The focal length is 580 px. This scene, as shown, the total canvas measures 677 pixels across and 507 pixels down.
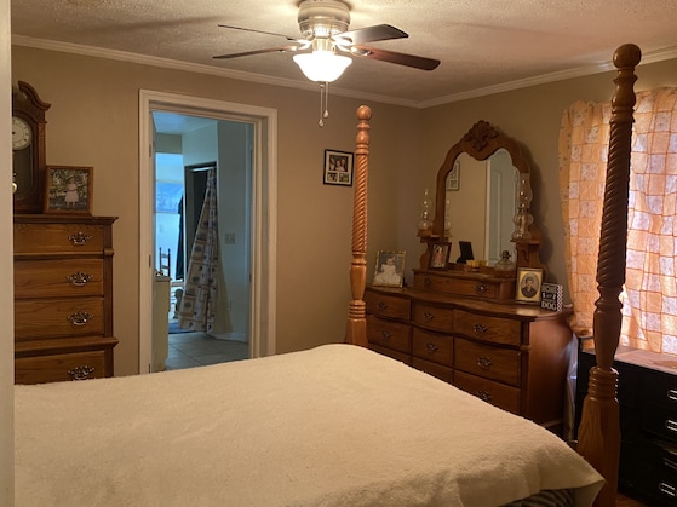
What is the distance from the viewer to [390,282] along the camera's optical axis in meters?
4.46

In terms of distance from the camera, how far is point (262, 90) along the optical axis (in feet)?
13.4

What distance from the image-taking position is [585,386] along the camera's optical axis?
3267 millimetres

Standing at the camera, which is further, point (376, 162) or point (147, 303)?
point (376, 162)

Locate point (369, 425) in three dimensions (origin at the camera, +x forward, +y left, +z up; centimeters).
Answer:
(178, -10, -53)

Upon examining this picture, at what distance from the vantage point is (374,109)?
15.2 ft

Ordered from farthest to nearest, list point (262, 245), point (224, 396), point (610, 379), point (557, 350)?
point (262, 245) > point (557, 350) > point (224, 396) > point (610, 379)

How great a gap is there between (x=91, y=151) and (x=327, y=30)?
1744 millimetres

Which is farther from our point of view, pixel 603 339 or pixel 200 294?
pixel 200 294

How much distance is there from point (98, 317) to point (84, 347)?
0.17 meters

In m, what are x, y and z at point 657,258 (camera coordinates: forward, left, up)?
(3.11, -1.73, -0.03)

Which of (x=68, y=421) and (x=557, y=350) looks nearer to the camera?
(x=68, y=421)

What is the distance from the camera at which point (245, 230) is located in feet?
18.9

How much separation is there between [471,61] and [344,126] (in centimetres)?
123

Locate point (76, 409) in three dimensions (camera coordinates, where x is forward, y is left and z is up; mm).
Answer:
(1913, 847, -506)

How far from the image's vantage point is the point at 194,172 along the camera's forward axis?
685 cm

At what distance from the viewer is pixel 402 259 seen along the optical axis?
4.47 m

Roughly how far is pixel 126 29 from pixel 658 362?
3240 mm

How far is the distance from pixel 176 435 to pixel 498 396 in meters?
2.28

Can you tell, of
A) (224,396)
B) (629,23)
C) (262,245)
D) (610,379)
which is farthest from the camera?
(262,245)

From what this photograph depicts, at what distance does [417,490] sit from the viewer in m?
1.41

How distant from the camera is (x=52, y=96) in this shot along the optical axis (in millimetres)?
3420

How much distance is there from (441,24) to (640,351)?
6.73 ft
